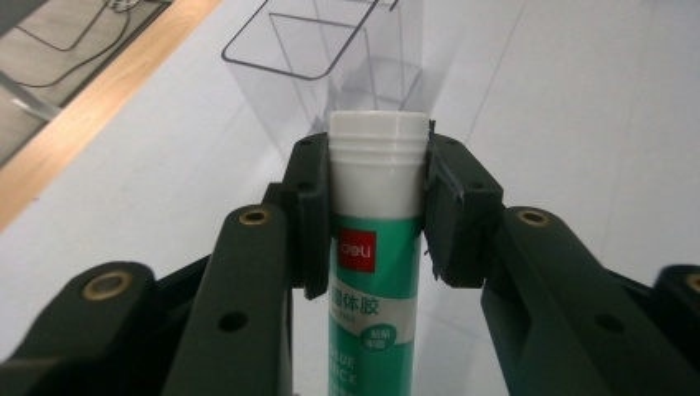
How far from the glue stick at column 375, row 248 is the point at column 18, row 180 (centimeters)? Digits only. 39.9
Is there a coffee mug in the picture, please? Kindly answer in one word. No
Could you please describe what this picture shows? A robotic gripper holds a Deli glue stick above a table, with a clear open container with a dark rim standing behind it.
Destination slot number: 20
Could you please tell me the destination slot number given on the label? Slot 20
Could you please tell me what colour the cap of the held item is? The cap is white.
